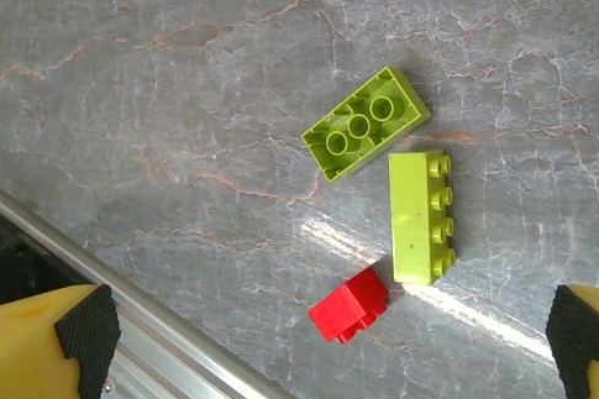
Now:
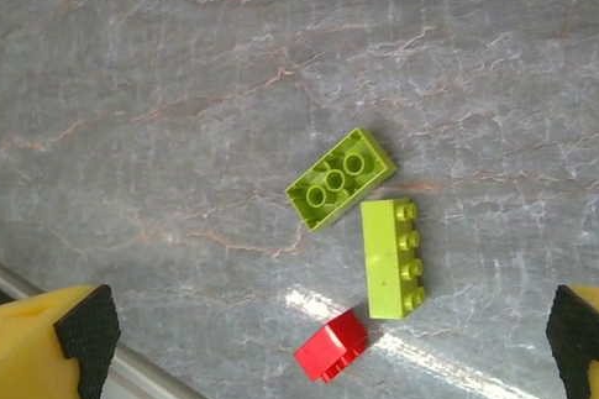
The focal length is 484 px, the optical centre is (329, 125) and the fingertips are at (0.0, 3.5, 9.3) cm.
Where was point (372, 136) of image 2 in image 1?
[403, 76]
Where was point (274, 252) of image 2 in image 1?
[289, 200]
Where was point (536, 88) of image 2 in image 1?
out of view
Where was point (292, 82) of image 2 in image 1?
[311, 9]
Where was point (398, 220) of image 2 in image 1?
[431, 176]
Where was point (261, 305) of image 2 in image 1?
[273, 255]
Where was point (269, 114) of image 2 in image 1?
[285, 46]
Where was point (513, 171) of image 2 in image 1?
[570, 124]
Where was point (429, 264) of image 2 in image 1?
[462, 224]
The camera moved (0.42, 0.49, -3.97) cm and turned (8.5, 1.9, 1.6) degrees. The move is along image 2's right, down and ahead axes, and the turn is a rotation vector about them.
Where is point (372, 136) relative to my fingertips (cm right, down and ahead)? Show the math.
Match in image 1: (403, 76)
Lens distortion: small
With the camera's turn undone = (403, 76) rotated by (-8.5, -1.9, -1.6) degrees = (386, 146)
Shift in x = 386 - 372 = 14 px
Pixels from centre = 386 - 329 = 57 px
Depth = (focal length * move right - pixels from centre * move ahead) / shift = (484 * 0.42 - 57 * (-3.97)) / 14 = (203.28 - (-226.29)) / 14 = 429.57 / 14 = 30.7 cm
Right of the camera = (x - centre x) * depth / focal length = (372 - 329) * 30.7 / 484 = 2.7 cm
Down from the camera = (y - centre y) * depth / focal length = (136 - 125) * 30.7 / 484 = 0.7 cm
Offset = (right, down, depth) - fingertips = (2.7, 0.7, 30.7) - (0.0, 3.5, 9.3) = (2.7, -2.8, 21.4) cm
Is that point where the fingertips would close? no
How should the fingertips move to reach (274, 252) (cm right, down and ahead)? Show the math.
Match in image 1: (289, 200)
Lens distortion: small
With the camera's turn undone = (289, 200) rotated by (-8.5, -1.9, -1.6) degrees = (274, 278)
Shift in y = 278 - 252 = 26 px
Pixels from centre = 278 - 125 = 153 px
Depth = (focal length * move down - pixels from centre * move ahead) / shift = (484 * 0.49 - 153 * (-3.97)) / 26 = (237.16 - (-607.41)) / 26 = 844.57 / 26 = 32.5 cm
Right of the camera = (x - centre x) * depth / focal length = (274 - 329) * 32.5 / 484 = -3.7 cm
Down from the camera = (y - centre y) * depth / focal length = (252 - 125) * 32.5 / 484 = 8.5 cm
Offset = (right, down, depth) - fingertips = (-3.7, 8.5, 32.5) - (0.0, 3.5, 9.3) = (-3.7, 5.0, 23.2) cm
Is that point where the fingertips would close? no
